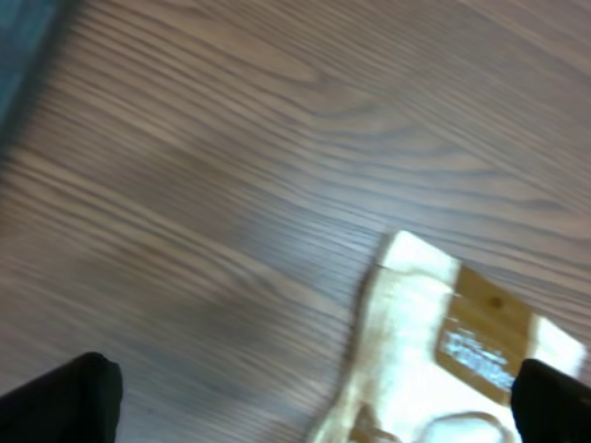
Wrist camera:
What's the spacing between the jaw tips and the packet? 162mm
